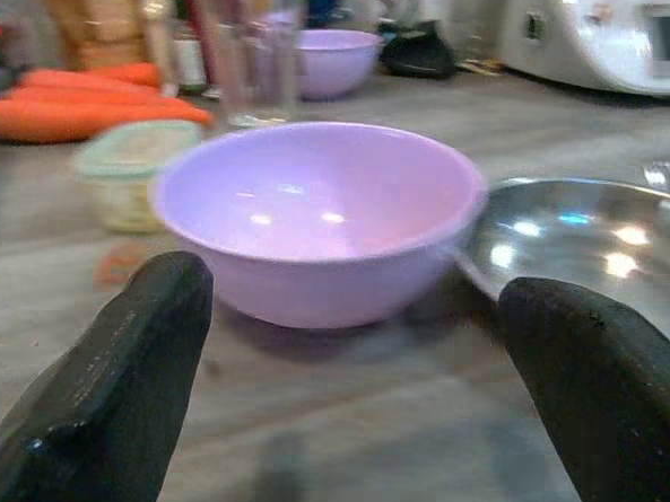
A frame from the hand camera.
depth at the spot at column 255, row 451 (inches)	6.3
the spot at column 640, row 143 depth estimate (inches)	15.9
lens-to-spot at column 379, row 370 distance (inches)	7.4
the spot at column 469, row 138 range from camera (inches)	16.4
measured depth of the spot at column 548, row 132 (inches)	16.9
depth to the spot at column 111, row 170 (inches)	10.2
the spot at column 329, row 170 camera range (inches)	9.9
